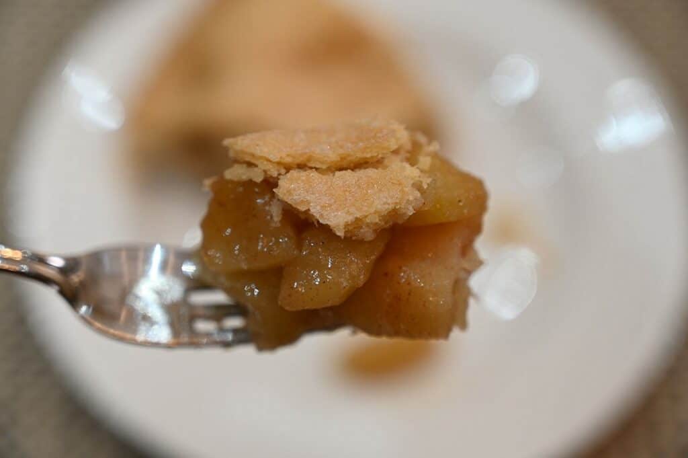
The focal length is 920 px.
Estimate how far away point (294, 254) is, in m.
0.21
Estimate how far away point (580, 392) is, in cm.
32.1
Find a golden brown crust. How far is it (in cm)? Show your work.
Location: (319, 145)
Edges: (230, 153), (408, 138)
Size in the image = √((408 − 230)² + (153 − 138)²) = 179 px
Actual size ≈ 4.2 cm
Distance from the camera = focal length × actual size / size in the image = 920 × 4.2 / 179 = 21.6 cm
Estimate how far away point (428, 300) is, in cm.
20.9
